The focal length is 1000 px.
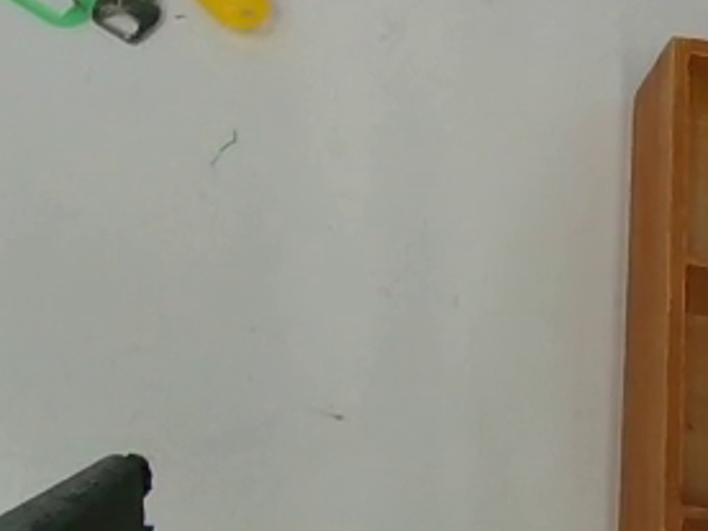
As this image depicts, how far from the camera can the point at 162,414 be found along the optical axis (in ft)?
1.167

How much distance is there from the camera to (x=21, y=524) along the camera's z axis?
0.113 m

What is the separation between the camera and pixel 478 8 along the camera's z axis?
413mm

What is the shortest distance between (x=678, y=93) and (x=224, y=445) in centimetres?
20.2

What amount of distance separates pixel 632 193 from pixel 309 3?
14.8 cm

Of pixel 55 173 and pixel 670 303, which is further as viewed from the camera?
pixel 55 173

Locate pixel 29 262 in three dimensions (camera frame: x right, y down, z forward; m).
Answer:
(-0.115, 0.000, 0.371)

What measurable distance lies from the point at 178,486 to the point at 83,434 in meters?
0.037

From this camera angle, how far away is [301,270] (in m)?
0.375

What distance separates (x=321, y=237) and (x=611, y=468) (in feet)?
0.450

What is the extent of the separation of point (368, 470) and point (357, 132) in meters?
0.130

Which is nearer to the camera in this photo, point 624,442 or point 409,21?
point 624,442

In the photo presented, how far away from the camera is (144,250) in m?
0.375

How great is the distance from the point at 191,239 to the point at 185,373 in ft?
0.164

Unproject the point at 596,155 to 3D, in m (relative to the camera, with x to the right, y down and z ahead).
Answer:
(0.096, -0.043, 0.395)

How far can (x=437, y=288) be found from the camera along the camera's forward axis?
375 millimetres

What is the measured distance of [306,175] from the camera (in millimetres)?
387

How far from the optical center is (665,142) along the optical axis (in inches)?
13.75

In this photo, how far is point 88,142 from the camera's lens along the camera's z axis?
0.387 meters

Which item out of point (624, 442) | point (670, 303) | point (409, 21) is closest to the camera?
point (670, 303)

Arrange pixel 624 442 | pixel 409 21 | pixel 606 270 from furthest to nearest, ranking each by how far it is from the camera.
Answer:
pixel 409 21
pixel 606 270
pixel 624 442

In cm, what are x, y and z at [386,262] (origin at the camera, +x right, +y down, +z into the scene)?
(1.3, 0.0, 37.7)

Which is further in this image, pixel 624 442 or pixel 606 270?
pixel 606 270
